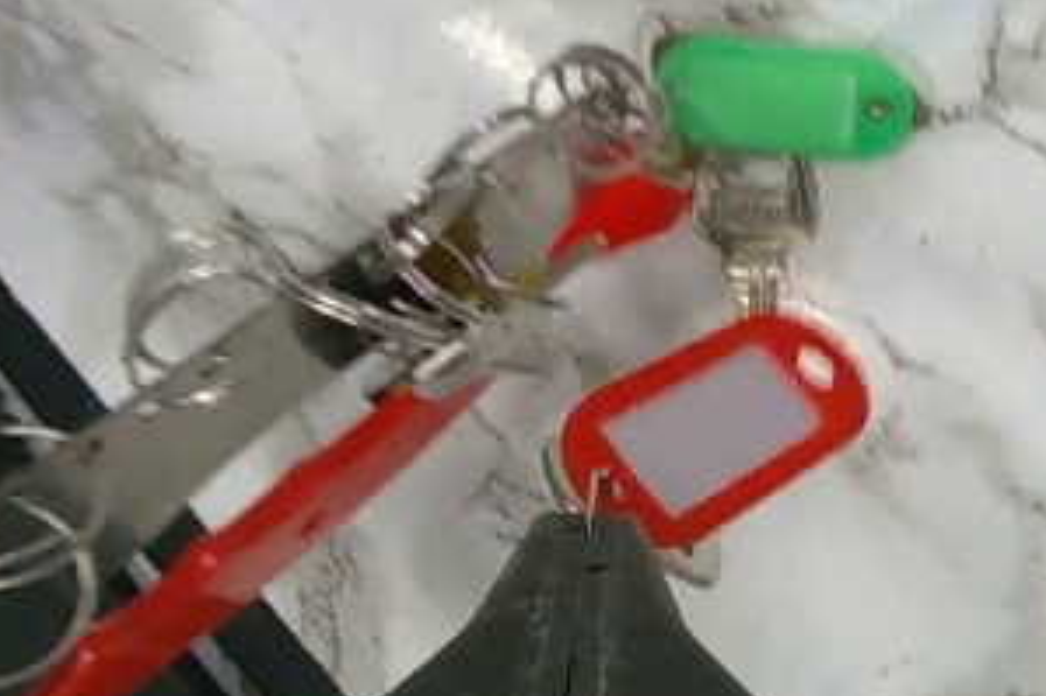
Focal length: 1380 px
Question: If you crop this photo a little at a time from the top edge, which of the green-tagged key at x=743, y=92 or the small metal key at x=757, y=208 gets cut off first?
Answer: The green-tagged key

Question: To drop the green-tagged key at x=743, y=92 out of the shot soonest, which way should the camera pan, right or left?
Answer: Left

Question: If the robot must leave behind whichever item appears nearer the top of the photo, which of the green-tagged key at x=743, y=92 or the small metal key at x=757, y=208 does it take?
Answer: The small metal key

